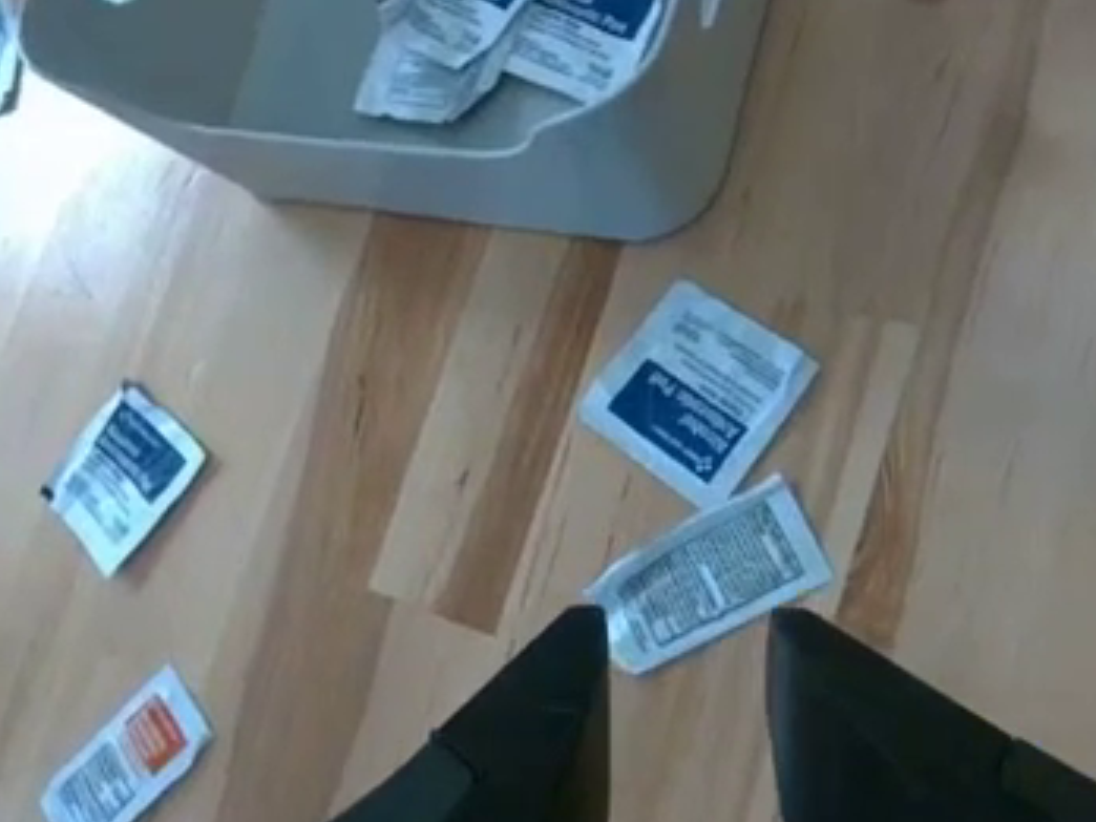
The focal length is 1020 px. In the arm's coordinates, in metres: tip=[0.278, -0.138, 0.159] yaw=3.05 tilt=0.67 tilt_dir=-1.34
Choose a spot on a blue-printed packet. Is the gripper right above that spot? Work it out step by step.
Blue-printed packet: pixel (697, 395)
Where the gripper would land: (800, 730)
Gap right in the image: about -0.022 m
Gap up in the image: about 0.090 m
Image right, in the arm's axes = (cos(yaw), sin(yaw)) = (cos(3.05), sin(3.05)) = (-0.996, 0.091)
Image up, in the arm's axes = (-sin(yaw), cos(yaw)) = (-0.091, -0.996)
Move = gap right * image right + gap up * image up = -0.022 * (-0.996, 0.091) + 0.090 * (-0.091, -0.996) = (0.014, -0.092) m
Target = tip + move = (0.278, -0.138) + (0.014, -0.092) = (0.292, -0.230) m
Length of the move = sqrt(0.014^2 + (-0.092)^2) = 0.093 m
Lined up (within 0.02 m)? 0.093 >= 0.02, so no
